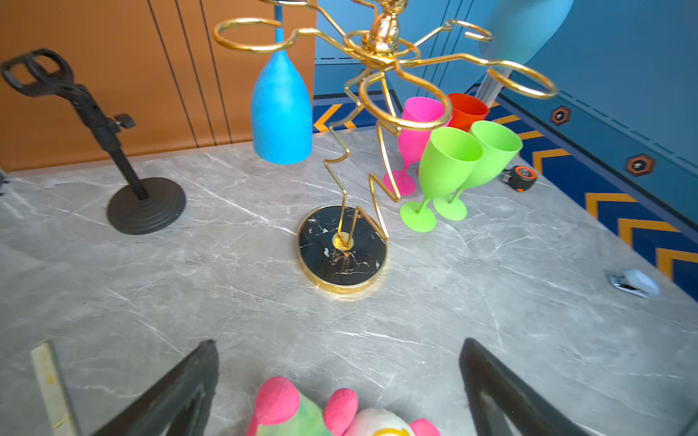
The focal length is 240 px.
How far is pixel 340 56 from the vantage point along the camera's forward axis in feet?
1.817

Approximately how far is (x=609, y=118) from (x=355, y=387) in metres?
0.781

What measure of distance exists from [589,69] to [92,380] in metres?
1.054

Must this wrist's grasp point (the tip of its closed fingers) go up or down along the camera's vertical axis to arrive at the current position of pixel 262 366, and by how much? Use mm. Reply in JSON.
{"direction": "down", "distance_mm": 128}

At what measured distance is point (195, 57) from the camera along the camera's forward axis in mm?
448

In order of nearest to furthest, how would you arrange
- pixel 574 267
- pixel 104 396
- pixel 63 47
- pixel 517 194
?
pixel 104 396, pixel 63 47, pixel 574 267, pixel 517 194

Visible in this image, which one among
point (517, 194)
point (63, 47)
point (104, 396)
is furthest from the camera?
point (517, 194)

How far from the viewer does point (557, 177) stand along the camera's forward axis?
26.94 inches

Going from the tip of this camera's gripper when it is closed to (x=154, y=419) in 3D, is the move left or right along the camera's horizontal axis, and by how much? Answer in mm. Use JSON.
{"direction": "left", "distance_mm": 46}

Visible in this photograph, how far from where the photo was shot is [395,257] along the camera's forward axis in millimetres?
432

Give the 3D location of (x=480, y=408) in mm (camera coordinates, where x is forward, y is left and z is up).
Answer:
(84, -48, -63)

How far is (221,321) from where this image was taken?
33.2cm

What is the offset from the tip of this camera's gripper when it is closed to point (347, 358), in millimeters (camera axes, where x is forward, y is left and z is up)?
(231, -10, -129)

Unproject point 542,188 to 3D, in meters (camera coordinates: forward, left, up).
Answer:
(0.615, -0.509, 0.059)

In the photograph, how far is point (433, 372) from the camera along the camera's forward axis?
1.080 feet

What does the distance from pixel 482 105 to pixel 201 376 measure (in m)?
0.569

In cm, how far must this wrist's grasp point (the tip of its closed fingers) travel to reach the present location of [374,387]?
26.9

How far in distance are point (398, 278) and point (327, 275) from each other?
0.405 feet

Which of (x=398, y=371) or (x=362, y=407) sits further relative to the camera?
(x=398, y=371)

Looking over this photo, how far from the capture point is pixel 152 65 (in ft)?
1.415

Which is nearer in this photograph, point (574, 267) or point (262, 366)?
point (262, 366)

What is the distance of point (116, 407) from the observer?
26.6 centimetres

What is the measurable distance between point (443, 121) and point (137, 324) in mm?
409

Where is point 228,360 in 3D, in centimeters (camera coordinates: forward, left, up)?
(30.6, 14.0, -17.2)

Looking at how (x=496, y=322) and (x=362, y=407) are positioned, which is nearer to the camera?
(x=362, y=407)

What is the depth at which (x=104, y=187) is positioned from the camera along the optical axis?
43.9 cm

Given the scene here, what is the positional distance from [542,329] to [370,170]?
0.409 metres
